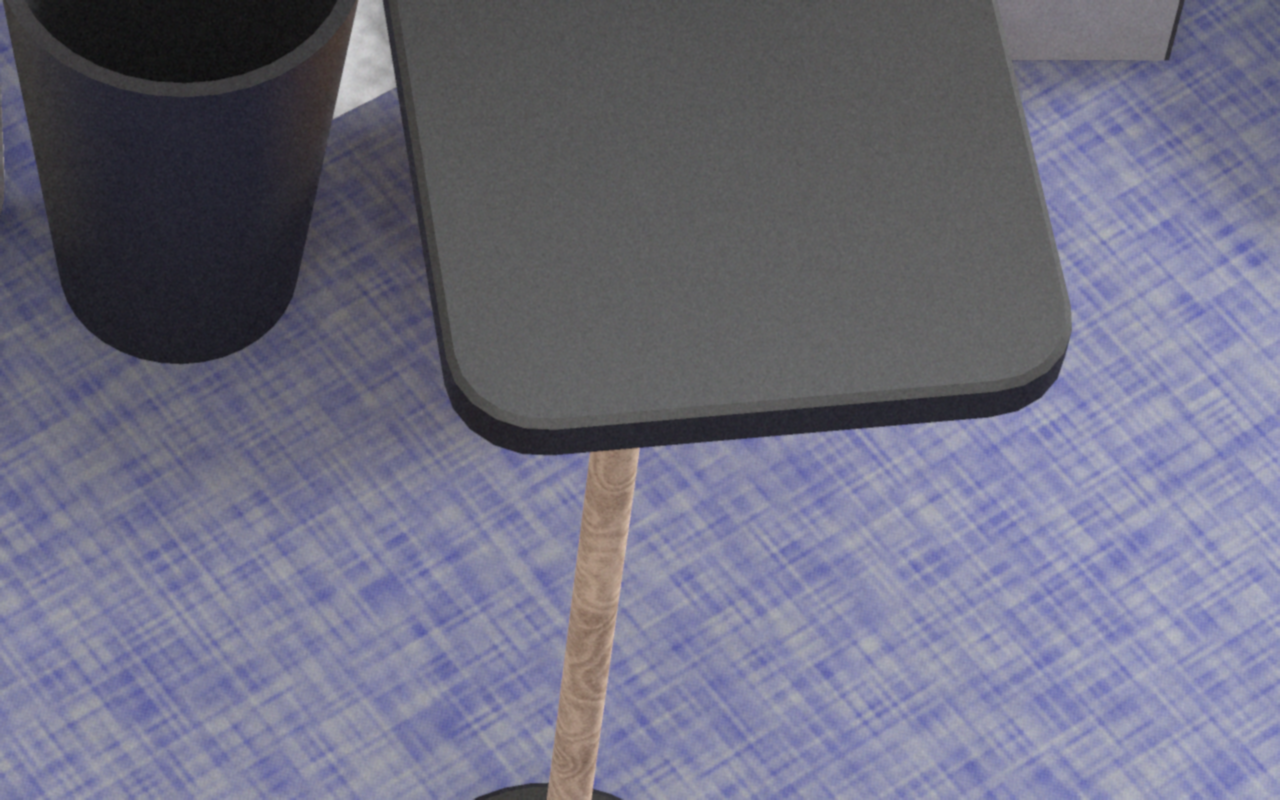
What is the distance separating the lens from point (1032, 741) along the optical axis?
0.974 m

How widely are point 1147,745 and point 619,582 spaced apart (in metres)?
0.170

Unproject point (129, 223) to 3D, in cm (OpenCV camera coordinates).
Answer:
(-9.3, -3.2, 96.2)

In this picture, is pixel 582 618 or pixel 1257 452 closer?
pixel 582 618

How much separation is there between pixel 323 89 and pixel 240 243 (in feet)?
0.134

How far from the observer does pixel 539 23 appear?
697 millimetres

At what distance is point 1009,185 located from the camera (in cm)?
68.8

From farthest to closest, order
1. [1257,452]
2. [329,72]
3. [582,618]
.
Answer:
[1257,452] > [329,72] > [582,618]

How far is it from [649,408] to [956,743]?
0.320 meters

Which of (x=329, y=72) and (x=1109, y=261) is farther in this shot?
(x=1109, y=261)

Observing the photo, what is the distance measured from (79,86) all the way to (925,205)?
278 millimetres

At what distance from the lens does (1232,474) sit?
1.011m

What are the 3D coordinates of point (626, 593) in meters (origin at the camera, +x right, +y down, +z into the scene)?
(-0.003, 0.036, 0.985)

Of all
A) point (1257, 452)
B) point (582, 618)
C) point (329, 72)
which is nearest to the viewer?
point (582, 618)

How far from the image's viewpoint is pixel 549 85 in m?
0.692

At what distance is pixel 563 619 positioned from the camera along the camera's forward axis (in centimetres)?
98.1

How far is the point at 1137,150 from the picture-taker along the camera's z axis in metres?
1.053

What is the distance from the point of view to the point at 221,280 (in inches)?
38.62

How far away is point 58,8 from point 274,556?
110 mm

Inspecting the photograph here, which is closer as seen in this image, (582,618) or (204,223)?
(582,618)

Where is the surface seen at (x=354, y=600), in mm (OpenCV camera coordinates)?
(-53, 37, 980)

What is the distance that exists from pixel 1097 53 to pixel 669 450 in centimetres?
13.1

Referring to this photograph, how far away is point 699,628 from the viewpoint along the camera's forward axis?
0.982m
